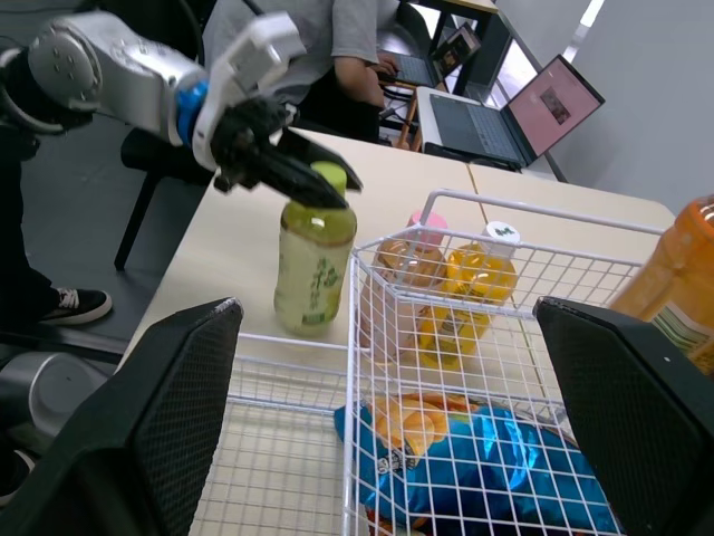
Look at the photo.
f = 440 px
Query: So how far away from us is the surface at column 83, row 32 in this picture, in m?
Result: 0.29 m.
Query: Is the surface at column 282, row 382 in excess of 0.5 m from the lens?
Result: Nope.
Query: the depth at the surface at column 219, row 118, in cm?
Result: 29 cm.
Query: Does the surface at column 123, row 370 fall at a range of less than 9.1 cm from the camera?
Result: Yep.
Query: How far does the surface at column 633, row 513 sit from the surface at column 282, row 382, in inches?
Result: 13 in.
